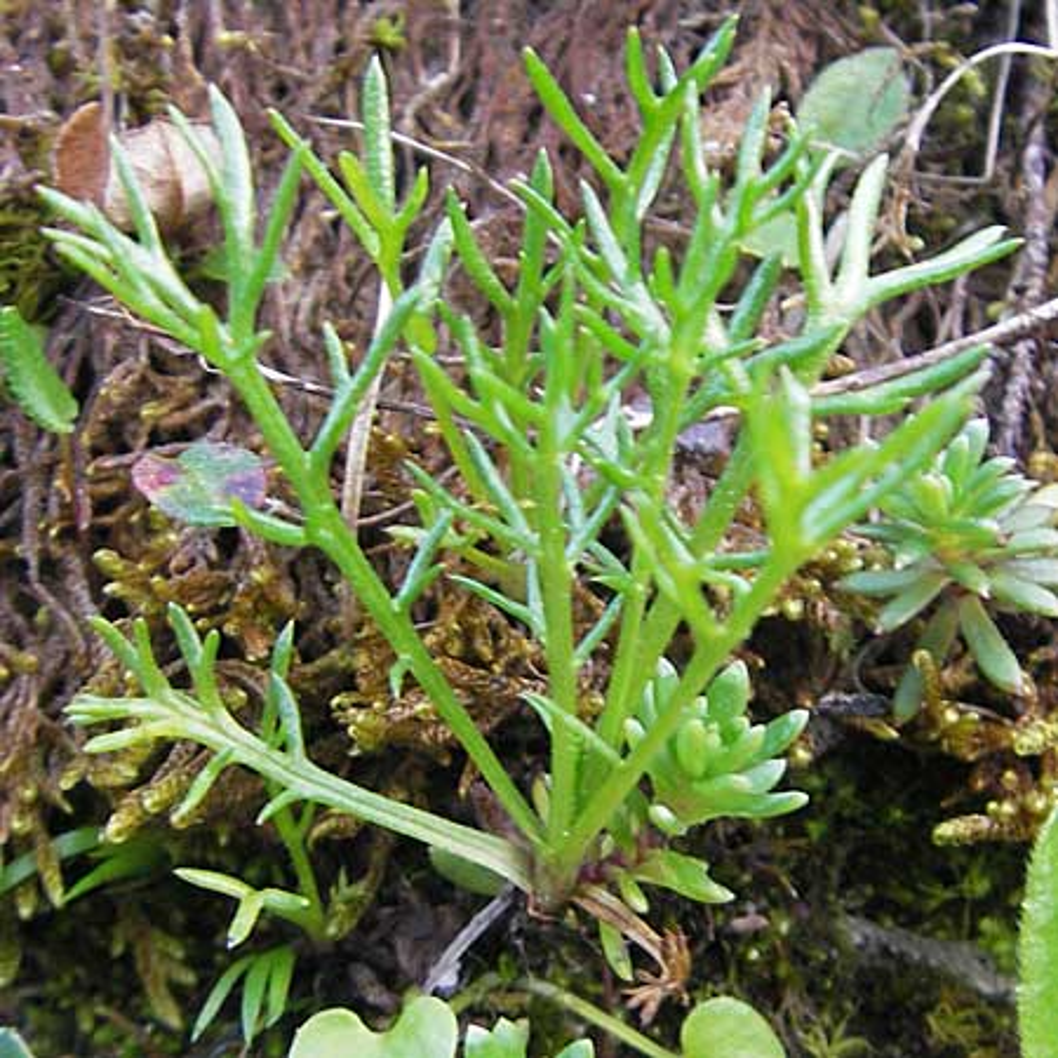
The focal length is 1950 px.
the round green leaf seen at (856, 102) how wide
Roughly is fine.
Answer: About 1 cm.
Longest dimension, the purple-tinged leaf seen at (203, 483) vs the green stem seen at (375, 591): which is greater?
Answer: The green stem.
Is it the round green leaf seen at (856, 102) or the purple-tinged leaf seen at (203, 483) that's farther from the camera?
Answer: The round green leaf.
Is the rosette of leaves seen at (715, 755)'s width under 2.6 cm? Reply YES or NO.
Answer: YES.
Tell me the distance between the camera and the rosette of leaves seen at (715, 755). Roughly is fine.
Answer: About 15 cm.
